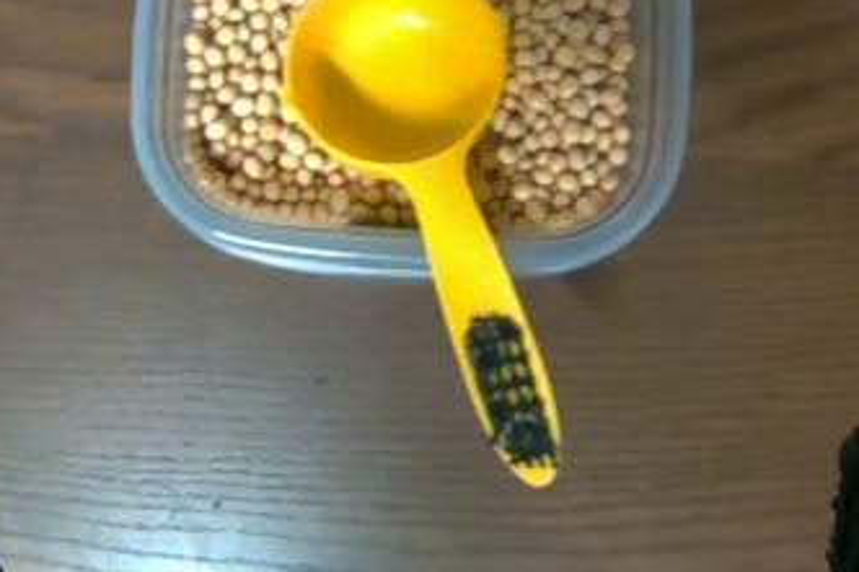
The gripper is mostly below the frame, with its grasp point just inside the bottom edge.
<question>In the wrist camera image, what side-to-side and up-down translation aligns the tool tip with the scoop at (x=397, y=47) in cm?</question>
<answer>0.3 right / 2.1 up</answer>
<question>How far apart sideways are the gripper tips and the bean-filled tub at (x=658, y=47), and in what direction in cm?</question>
<answer>7.9 right</answer>
<question>Tell me the along-axis distance from the gripper's tips to the scoop at (x=397, y=47). Report lengths in cm.</question>
<answer>18.6</answer>
<question>What's the remaining forward stroke to the bean-filled tub at (x=658, y=47) in cm?</question>
<answer>17.5</answer>
